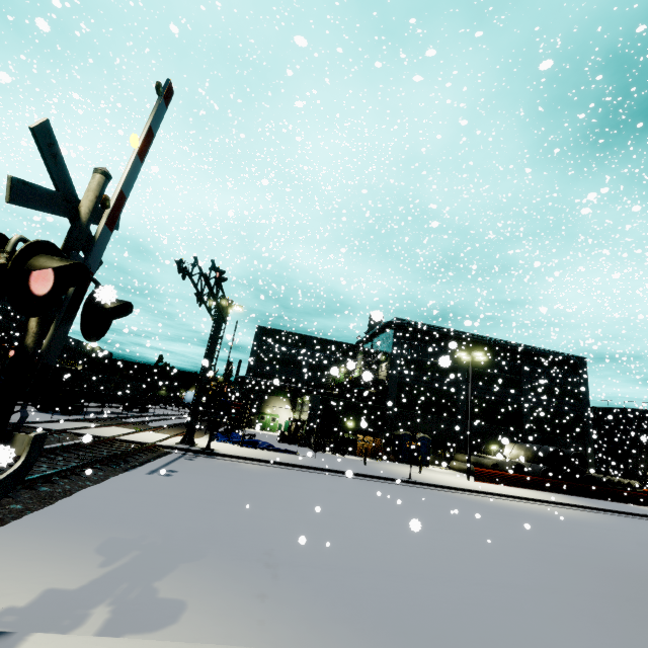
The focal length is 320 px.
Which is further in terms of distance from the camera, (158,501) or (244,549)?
(158,501)

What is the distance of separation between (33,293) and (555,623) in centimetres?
945

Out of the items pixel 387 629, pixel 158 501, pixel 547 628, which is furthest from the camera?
pixel 158 501

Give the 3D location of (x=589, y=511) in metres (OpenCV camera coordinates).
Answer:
(16.71, 11.81, 20.38)

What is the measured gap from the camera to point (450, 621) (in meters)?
5.38

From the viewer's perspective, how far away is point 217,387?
1858cm

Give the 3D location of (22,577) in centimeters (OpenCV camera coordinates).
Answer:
(-435, 367, 468)

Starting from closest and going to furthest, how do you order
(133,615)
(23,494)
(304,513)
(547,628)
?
(133,615) → (547,628) → (23,494) → (304,513)

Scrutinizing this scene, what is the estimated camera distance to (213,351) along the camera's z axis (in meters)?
20.6

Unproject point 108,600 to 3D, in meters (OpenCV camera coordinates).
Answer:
(-2.98, 3.83, 4.48)

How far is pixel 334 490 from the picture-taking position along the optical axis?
563 inches

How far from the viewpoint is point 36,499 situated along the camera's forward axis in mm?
7559

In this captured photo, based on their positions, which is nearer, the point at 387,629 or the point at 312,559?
the point at 387,629

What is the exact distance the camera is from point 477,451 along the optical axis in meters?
34.8

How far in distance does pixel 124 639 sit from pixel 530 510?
20.2 m

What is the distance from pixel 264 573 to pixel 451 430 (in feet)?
108

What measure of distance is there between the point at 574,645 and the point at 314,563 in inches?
178

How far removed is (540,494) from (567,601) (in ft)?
65.8

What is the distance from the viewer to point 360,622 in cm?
495

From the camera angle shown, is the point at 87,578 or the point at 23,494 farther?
the point at 23,494

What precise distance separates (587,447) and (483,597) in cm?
4142

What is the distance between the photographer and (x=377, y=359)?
133 feet

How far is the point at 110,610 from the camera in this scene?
4312 millimetres
